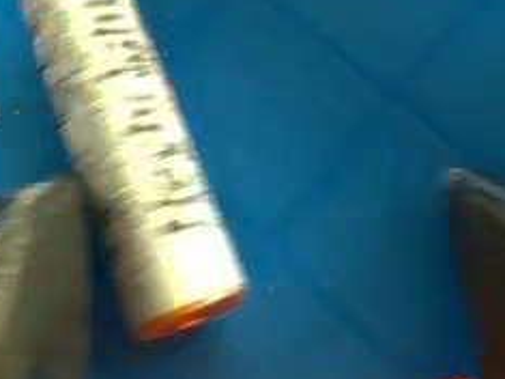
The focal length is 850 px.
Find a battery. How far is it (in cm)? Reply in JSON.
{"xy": [132, 147], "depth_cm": 9.7}
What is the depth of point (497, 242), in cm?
9.0
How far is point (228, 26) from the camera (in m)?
0.11
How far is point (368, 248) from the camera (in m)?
0.10
